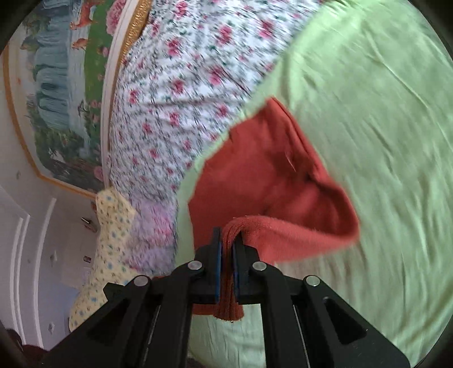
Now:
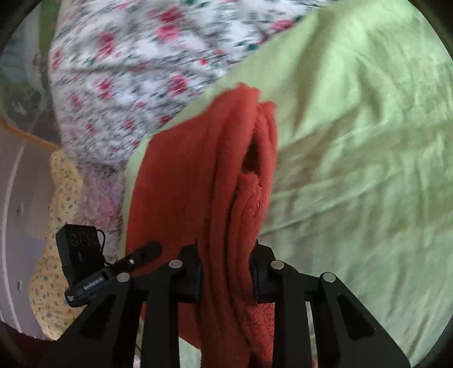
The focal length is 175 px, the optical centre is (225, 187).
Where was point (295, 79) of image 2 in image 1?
[283, 91]
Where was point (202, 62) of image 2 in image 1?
[236, 95]
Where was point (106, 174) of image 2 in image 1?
[158, 200]
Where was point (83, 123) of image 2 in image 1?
[148, 149]
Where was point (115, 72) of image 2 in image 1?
[182, 105]
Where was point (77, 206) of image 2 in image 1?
[129, 233]
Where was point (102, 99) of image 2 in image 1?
[170, 125]
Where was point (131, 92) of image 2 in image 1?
[193, 119]
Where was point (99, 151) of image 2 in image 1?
[155, 176]
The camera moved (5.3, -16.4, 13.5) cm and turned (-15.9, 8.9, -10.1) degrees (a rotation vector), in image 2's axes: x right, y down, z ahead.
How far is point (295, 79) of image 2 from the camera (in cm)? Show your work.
Same point in image 1: (283, 91)
Lens distortion: too large to triangulate
Depth by eye: about 13.6 cm
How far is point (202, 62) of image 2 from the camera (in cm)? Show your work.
Same point in image 1: (236, 95)
Lens distortion: too large to triangulate
Depth by eye: about 19.3 cm
